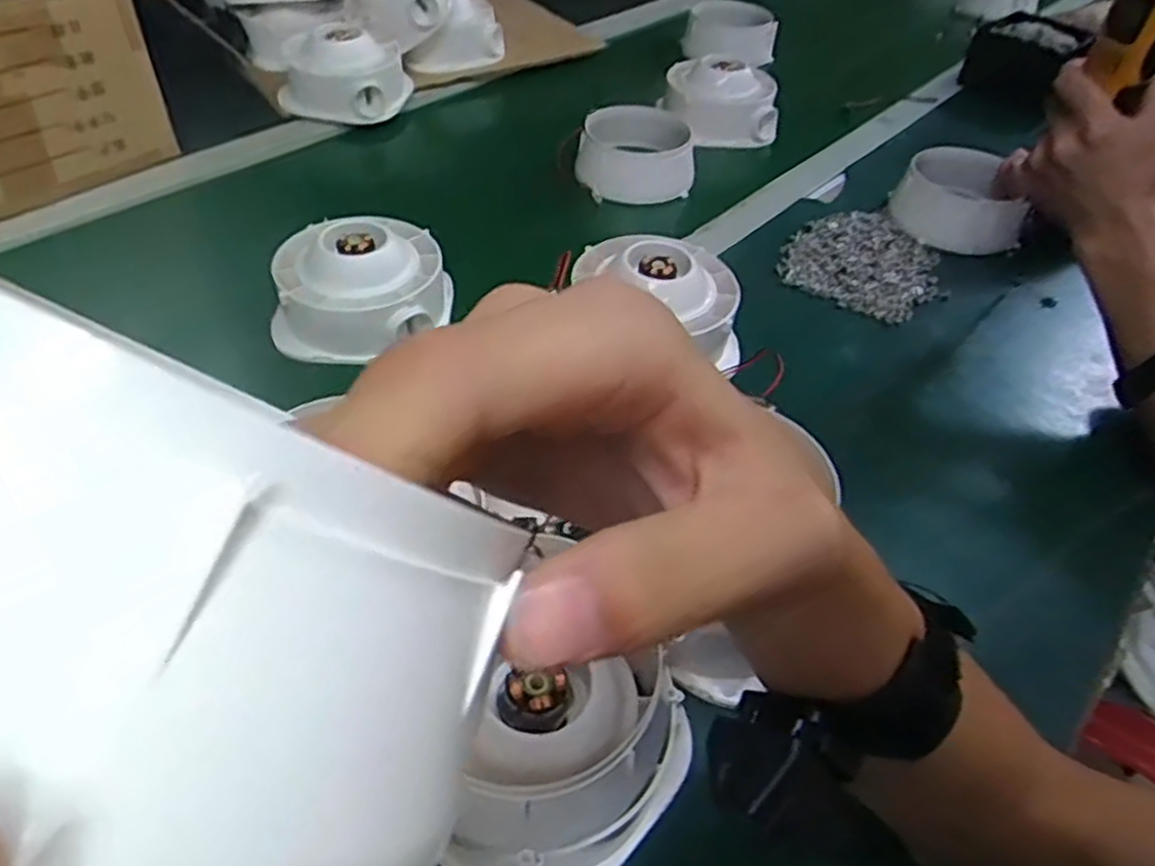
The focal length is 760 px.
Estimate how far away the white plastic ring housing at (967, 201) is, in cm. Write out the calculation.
Edges: (887, 204), (1028, 204)
Actual size ~ 14.0 cm
Apparent size = 1028 - 887 = 141 px
Depth = focal length * actual size / apparent size = 760 * 14.0 / 141 = 75.5 cm
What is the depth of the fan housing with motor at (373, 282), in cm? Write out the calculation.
Edges: (275, 287), (454, 287)
Actual size ~ 14.4 cm
Apparent size = 454 - 275 = 179 px
Depth = focal length * actual size / apparent size = 760 * 14.4 / 179 = 61.1 cm
